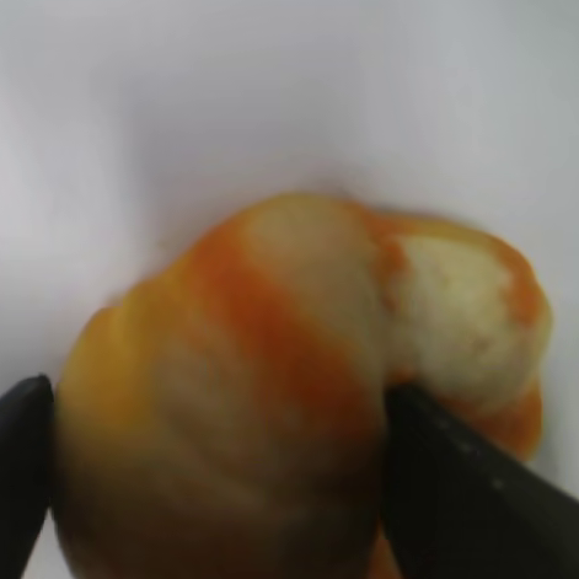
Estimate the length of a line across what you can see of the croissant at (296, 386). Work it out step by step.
True size ≈ 9.8 cm
Opposite edges: (58, 386), (539, 386)
Size in the image = 539 - 58 = 481 px
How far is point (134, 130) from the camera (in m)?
0.12
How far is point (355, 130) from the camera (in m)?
0.12
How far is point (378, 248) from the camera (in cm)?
11.3
